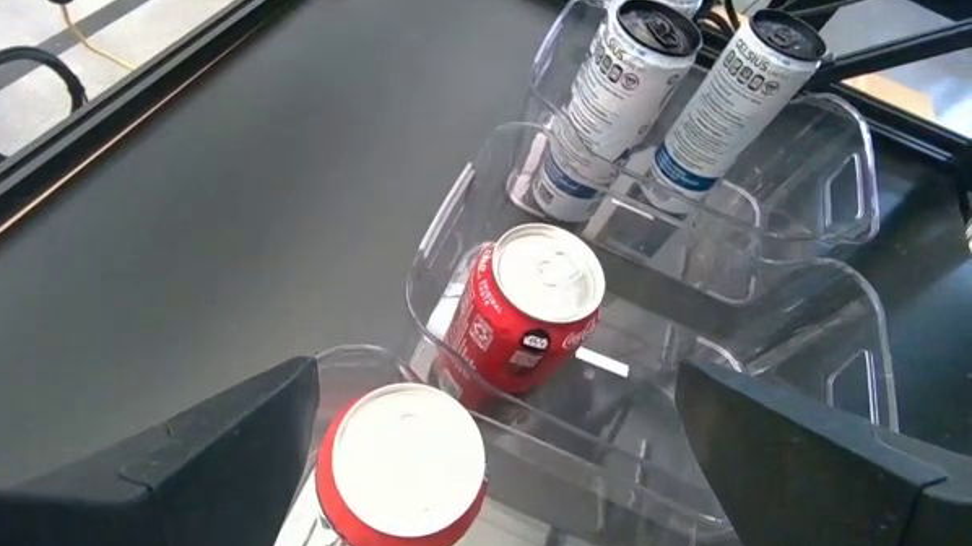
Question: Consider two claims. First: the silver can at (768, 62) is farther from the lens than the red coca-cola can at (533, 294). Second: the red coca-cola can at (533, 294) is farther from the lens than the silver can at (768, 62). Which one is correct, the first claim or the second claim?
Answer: The first claim.

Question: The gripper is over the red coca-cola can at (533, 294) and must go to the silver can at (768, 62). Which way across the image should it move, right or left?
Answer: Right.

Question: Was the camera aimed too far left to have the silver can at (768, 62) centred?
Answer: Yes.

